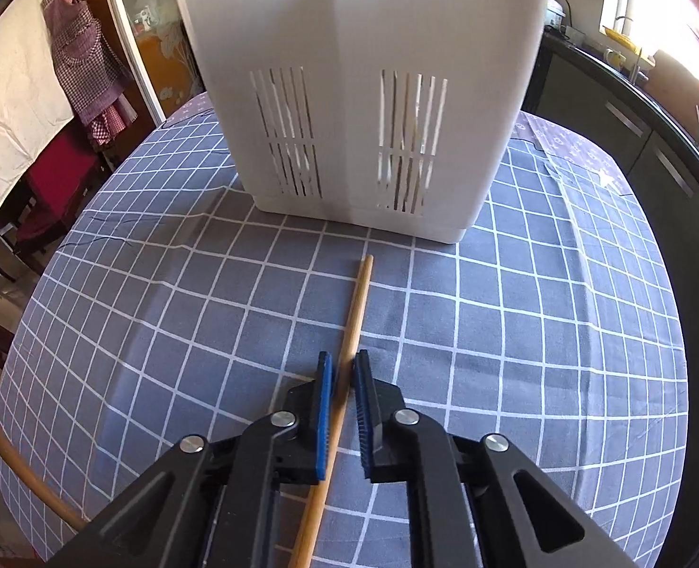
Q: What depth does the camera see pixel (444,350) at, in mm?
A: I'd estimate 130mm.
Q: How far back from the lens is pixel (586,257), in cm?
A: It's about 15.6cm away.
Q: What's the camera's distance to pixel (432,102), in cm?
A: I'd say 8.8cm.
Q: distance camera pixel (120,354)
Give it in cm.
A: Its depth is about 13.0cm.
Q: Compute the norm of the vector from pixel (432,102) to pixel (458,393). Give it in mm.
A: roughly 121mm
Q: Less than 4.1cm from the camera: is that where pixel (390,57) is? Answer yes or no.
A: No.
